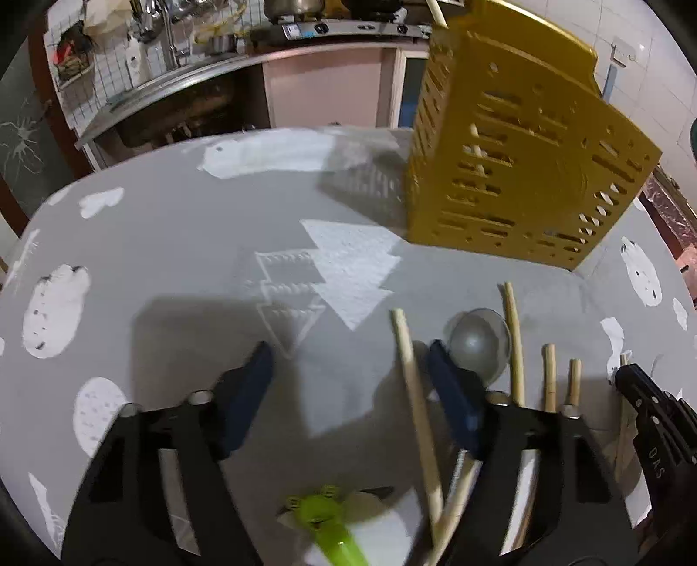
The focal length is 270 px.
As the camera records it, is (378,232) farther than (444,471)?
Yes

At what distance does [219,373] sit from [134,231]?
0.145 meters

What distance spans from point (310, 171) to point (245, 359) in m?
0.146

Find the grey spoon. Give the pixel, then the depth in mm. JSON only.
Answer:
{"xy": [479, 342], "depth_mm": 128}

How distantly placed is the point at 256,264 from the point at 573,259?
22.7 centimetres

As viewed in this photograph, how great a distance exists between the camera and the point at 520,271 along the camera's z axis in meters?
0.158

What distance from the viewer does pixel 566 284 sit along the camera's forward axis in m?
0.153

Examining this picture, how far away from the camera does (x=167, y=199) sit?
18.2cm

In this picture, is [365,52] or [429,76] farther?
[365,52]

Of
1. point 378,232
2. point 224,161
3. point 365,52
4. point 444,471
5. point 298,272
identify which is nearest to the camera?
point 444,471

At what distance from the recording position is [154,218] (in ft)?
0.561

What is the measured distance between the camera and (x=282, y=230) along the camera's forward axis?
6.50 inches

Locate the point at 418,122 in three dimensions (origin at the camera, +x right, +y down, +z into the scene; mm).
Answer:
(46, -103, 154)

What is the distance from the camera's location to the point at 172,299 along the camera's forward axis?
0.136 meters

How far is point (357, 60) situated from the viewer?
0.813 meters

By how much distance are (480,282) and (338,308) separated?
88 mm

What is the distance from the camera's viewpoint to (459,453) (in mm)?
99

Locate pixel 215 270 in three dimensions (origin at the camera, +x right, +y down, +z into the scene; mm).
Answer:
(-80, -5, 148)
